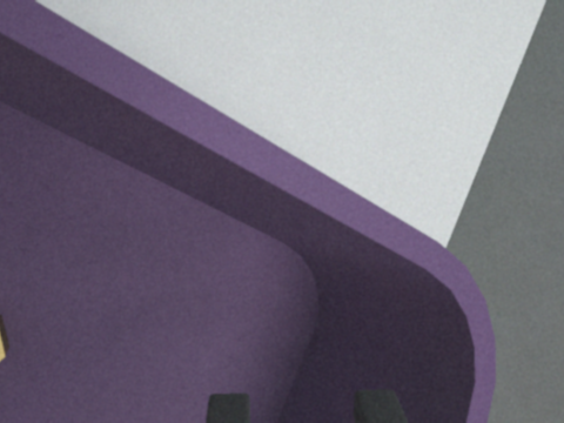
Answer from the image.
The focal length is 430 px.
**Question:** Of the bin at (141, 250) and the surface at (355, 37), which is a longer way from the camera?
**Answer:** surface at (355, 37)

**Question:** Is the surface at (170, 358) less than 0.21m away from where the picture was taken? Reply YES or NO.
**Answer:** YES

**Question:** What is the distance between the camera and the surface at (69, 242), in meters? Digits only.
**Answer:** 0.148

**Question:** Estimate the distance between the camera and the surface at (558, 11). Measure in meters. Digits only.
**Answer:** 0.747

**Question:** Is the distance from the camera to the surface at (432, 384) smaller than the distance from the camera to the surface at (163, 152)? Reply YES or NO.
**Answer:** NO

